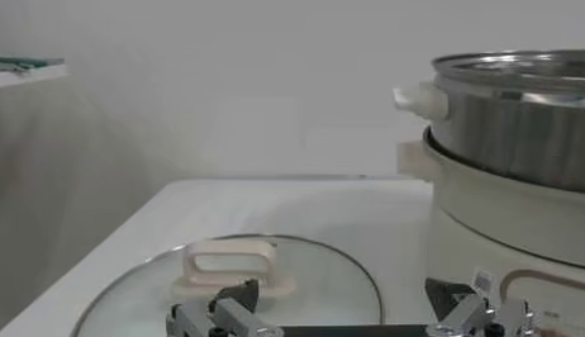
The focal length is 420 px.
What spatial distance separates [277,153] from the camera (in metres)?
0.73

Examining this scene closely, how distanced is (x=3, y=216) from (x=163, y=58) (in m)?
0.46

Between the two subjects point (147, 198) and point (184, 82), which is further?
point (147, 198)

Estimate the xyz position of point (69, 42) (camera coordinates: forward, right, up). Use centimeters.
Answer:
(71.0, -36.2, 20.3)

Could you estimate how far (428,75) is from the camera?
662mm

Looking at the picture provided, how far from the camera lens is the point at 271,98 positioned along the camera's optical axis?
27.70 inches

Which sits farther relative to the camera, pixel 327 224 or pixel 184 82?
pixel 184 82

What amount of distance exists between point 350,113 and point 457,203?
375mm

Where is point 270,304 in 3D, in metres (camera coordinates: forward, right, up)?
(0.404, -0.021, -0.133)

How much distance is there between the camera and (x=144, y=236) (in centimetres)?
56.3

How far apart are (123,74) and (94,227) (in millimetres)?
307

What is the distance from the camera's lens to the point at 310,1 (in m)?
0.65

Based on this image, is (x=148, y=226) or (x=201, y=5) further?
(x=201, y=5)

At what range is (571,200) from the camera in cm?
26.7

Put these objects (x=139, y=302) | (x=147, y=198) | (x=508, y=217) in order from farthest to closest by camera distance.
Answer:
1. (x=147, y=198)
2. (x=139, y=302)
3. (x=508, y=217)

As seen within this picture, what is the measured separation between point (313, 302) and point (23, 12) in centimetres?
65.9

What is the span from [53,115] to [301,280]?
1.871 feet

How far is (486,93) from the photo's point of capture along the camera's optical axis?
0.978 feet

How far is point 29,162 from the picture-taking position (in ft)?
2.59

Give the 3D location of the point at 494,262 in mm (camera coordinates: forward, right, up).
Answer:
(318, 160, -75)

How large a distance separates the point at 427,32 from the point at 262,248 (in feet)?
1.47

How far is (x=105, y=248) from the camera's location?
21.05 inches

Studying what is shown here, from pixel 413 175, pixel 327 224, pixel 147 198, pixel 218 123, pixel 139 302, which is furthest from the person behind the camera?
pixel 147 198
